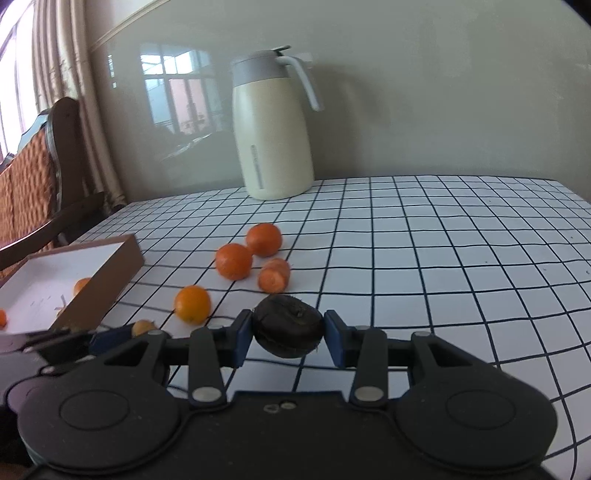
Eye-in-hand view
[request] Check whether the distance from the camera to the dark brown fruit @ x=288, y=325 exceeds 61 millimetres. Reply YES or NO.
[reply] YES.
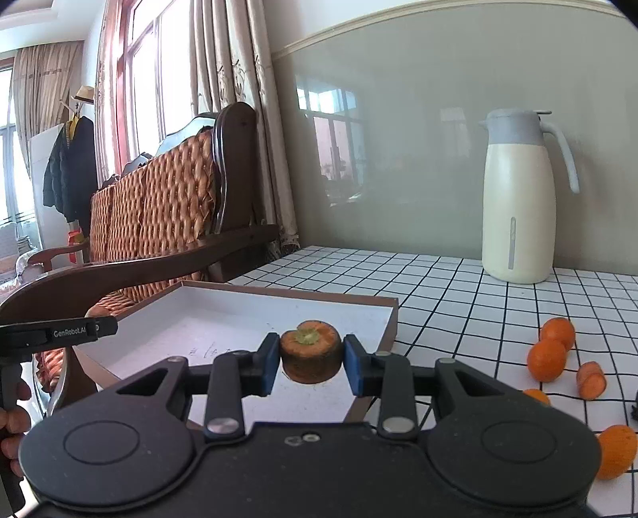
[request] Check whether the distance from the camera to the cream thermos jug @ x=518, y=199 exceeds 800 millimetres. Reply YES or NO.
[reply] NO.
